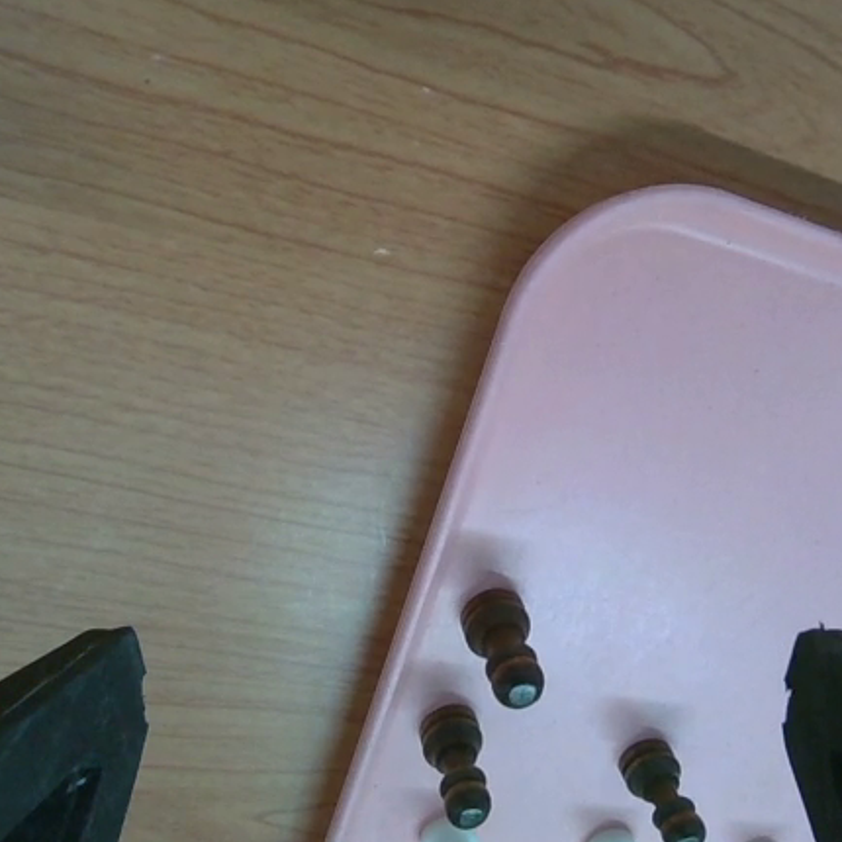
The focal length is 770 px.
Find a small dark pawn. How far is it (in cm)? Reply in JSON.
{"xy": [449, 731], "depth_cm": 18.7}
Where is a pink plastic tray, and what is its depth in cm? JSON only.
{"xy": [756, 427], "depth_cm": 18.1}
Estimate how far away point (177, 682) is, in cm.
17.9
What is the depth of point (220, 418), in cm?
15.8
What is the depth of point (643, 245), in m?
0.159
